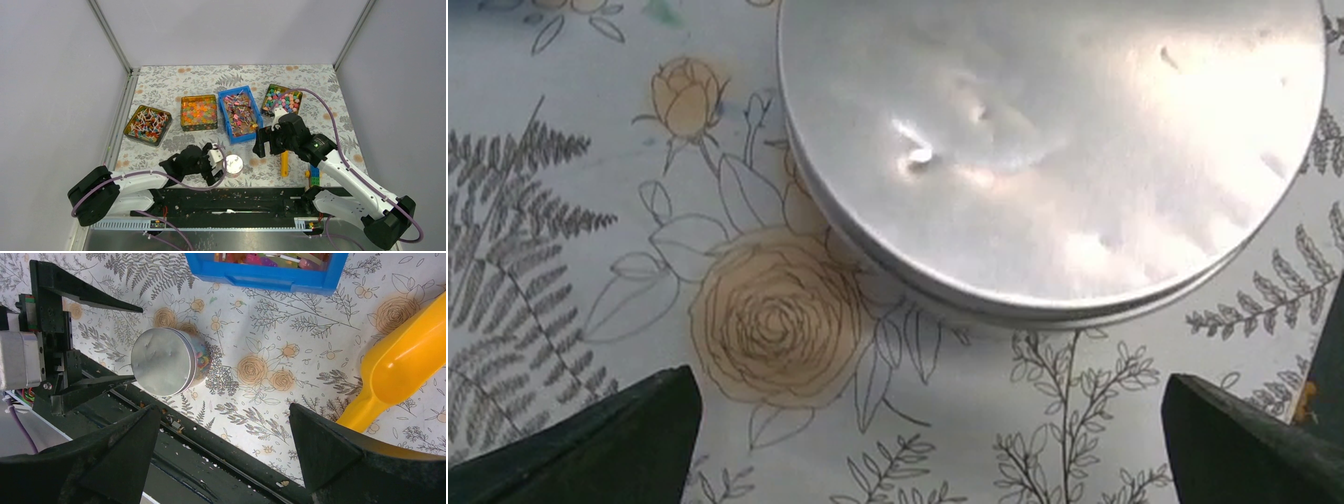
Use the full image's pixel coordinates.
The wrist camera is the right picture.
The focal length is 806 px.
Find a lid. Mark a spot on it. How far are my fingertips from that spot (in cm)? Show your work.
Where the fingertips would meet: pixel (923, 394), depth ≈ 14.9 cm
Lid: pixel (1052, 72), depth ≈ 11.7 cm
Forward = object depth − fingertip depth = 11.7 − 14.9 = -3.2 cm
Right of the fingertips ≈ 1.9 cm
Down from the fingertips ≈ -5.1 cm
Straight-line distance = √(forward² + right² + down²) = √((-3.2)² + 1.9² + (-5.1)²) = 6.3 cm
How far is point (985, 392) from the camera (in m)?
0.18
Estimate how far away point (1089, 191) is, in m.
0.12
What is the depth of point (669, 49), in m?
0.19
